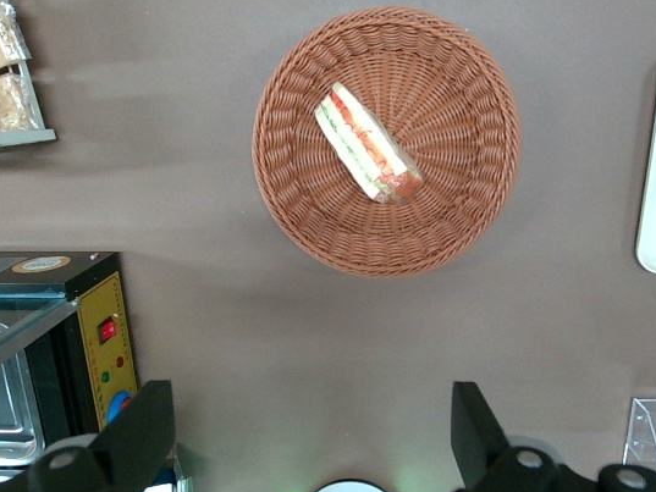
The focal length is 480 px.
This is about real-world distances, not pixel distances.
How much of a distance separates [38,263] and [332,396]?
16.48 inches

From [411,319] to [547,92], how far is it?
1.076 ft

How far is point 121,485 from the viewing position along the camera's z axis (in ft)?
0.390

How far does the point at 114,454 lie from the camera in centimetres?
11.6

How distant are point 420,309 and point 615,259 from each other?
10.04 inches

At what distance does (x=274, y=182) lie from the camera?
550 millimetres

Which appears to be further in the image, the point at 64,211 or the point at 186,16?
the point at 64,211

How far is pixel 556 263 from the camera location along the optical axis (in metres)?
0.592

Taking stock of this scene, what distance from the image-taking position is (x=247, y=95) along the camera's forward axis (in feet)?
1.863

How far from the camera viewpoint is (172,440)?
15.2 centimetres

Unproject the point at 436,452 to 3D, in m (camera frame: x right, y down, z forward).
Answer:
(0.160, 0.302, 0.689)

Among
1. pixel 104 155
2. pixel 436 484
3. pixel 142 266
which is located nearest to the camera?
pixel 104 155

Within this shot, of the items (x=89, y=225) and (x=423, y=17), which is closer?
(x=423, y=17)

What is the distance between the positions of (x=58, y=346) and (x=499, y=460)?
0.547 m

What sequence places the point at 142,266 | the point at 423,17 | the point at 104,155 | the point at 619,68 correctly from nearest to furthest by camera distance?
the point at 423,17, the point at 619,68, the point at 104,155, the point at 142,266

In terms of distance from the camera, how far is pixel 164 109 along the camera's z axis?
1.910ft

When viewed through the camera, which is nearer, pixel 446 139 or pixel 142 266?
pixel 446 139

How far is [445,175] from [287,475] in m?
0.504

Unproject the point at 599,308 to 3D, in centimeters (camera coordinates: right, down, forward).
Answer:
(35.7, 8.2, 60.5)

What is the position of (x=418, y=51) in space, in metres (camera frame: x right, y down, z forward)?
(0.101, -0.216, 0.518)

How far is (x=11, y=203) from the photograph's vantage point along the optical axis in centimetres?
63.6

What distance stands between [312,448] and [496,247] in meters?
0.398

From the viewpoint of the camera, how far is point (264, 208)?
607 millimetres
